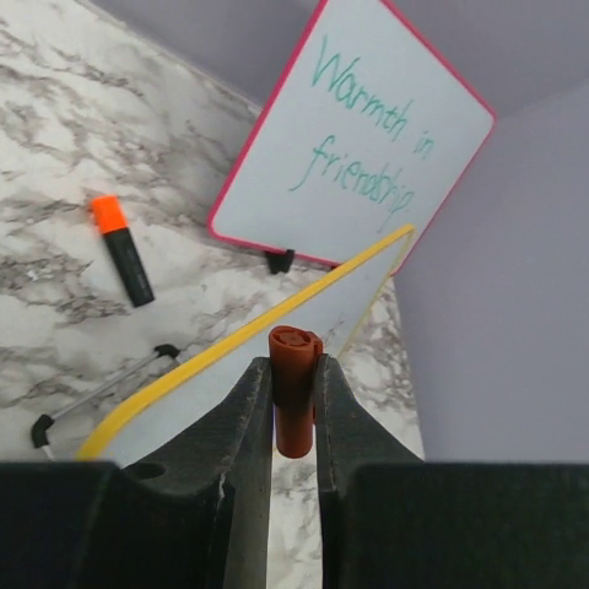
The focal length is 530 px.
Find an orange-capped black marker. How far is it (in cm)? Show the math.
Position in the image: (108, 214)
Edges: (100, 197), (146, 303)
Span in the image = √((146 - 100)² + (303 - 197)²) = 116 px
Actual span ≈ 10.5 cm
Distance = focal length · actual span / span in the image = 530 · 10.5 / 116 = 48.0 cm
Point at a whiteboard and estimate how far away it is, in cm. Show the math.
Position in the image: (372, 128)
Edges: (305, 257), (420, 38)
Span in the image = √((420 - 305)² + (257 - 38)²) = 247 px
Actual span ≈ 29.4 cm
Distance = focal length · actual span / span in the image = 530 · 29.4 / 247 = 63.1 cm
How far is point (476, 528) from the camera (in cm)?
3.2
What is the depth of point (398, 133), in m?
0.67
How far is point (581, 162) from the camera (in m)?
0.83
